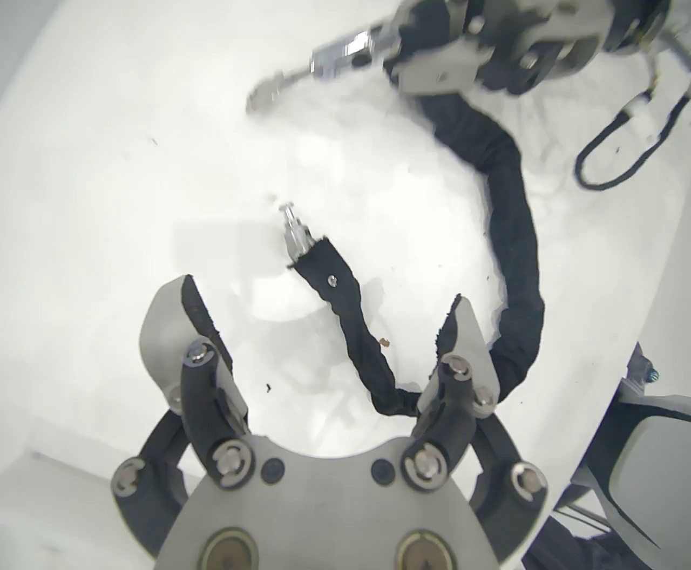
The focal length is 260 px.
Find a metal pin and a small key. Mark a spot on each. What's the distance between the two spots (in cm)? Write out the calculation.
Metal pin: pixel (290, 229), depth: about 17.9 cm
Small key: pixel (264, 93), depth: about 16.8 cm
Gap across the image: about 9.1 cm
Depth gap = 17.9 - 16.8 = 1.1 cm
Distance = sqrt(gap across the image^2 + depth gap^2) = sqrt(9.1^2 + 1.1^2) = 9.2 cm
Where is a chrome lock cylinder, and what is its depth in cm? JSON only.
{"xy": [340, 51], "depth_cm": 14.0}
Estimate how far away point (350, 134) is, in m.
0.18
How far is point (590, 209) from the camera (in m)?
0.23
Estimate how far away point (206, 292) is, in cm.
17.3
